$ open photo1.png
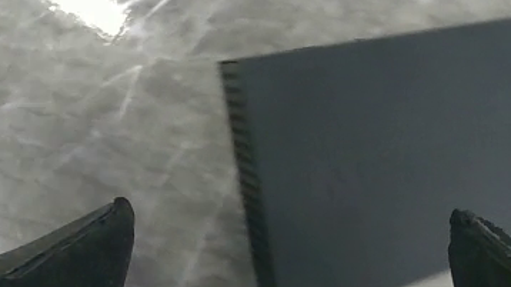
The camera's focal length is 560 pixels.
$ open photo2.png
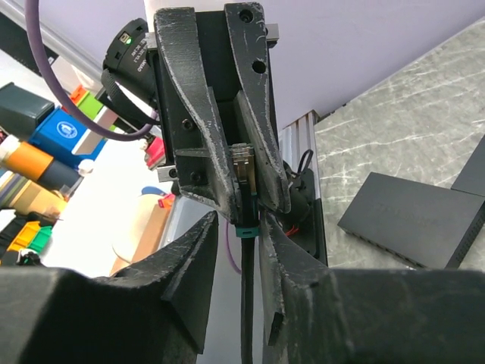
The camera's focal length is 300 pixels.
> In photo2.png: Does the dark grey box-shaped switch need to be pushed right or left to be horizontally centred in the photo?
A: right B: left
B
